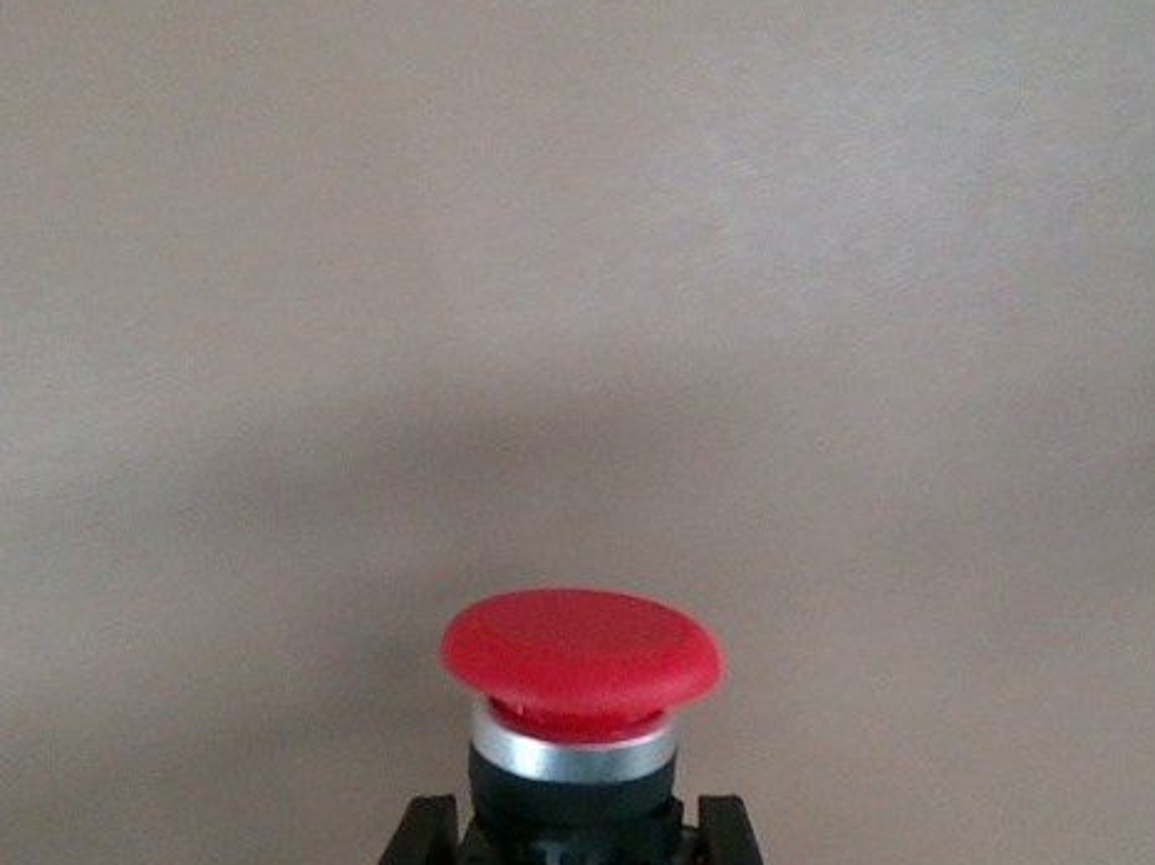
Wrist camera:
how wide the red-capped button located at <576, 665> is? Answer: 0.036 metres, roughly.
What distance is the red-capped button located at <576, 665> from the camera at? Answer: Approximately 0.123 metres.
